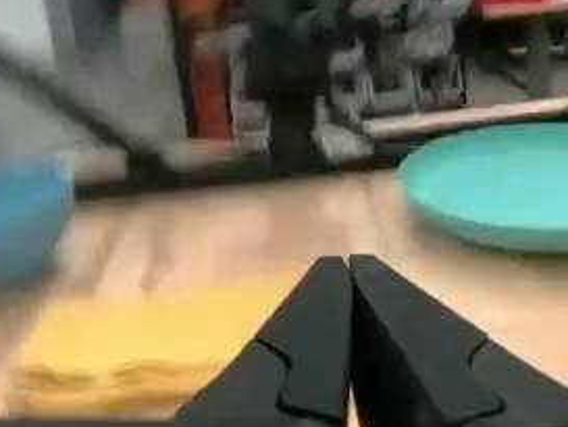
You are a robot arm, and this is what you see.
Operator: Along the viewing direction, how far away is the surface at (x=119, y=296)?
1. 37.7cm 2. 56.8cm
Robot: 2. 56.8cm
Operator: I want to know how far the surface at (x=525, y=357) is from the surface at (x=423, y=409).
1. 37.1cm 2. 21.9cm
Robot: 1. 37.1cm
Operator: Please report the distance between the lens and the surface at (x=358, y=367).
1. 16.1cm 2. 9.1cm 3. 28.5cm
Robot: 2. 9.1cm
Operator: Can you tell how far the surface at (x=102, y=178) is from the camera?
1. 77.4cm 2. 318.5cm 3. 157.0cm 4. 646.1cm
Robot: 1. 77.4cm
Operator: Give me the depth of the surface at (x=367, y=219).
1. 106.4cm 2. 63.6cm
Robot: 2. 63.6cm
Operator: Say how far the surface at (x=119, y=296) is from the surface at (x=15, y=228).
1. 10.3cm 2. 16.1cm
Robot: 1. 10.3cm
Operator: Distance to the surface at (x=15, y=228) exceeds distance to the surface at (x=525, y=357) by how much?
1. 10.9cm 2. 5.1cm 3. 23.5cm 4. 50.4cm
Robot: 1. 10.9cm
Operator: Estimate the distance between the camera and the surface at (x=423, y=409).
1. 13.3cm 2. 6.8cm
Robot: 2. 6.8cm
